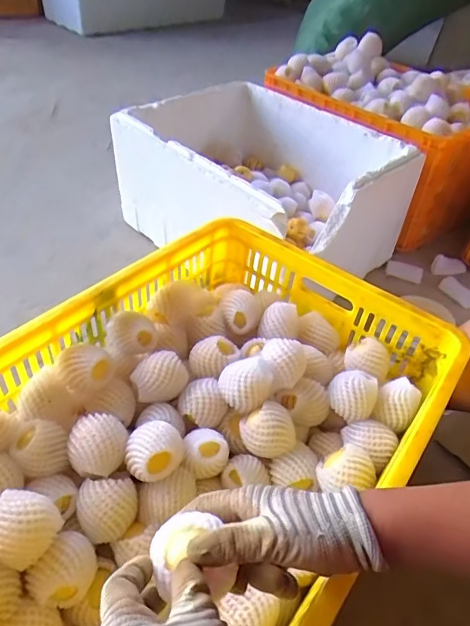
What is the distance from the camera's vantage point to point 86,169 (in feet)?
4.721

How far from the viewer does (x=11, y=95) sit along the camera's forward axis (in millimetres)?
1739

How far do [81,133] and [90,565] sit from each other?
1.461m

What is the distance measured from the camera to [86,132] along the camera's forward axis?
1.580 metres

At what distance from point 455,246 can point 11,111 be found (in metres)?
1.583

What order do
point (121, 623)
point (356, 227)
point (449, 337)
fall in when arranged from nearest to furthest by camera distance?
point (121, 623) → point (449, 337) → point (356, 227)

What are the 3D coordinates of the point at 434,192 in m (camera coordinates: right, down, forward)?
(0.513, -0.309, 1.182)

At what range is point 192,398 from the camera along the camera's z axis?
22.34 inches

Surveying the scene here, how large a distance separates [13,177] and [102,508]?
122.4cm

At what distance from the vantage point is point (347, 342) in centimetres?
71.2

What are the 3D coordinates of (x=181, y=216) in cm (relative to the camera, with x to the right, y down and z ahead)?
(-11.9, -21.6, 102.9)

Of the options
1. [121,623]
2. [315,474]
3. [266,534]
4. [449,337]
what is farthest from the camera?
[449,337]

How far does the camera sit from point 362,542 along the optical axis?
1.041 ft

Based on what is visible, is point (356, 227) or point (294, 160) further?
point (294, 160)

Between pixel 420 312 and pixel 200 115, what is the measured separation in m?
0.889

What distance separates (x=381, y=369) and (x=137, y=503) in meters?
0.359

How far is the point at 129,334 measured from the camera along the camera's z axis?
1.984 ft

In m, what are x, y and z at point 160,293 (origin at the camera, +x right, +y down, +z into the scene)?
(-0.104, -0.027, 0.645)

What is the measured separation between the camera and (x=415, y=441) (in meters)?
0.471

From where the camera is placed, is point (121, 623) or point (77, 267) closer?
point (121, 623)

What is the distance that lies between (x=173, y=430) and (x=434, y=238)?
1.069m

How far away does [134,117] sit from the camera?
3.394 feet

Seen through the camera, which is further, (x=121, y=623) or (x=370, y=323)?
(x=370, y=323)
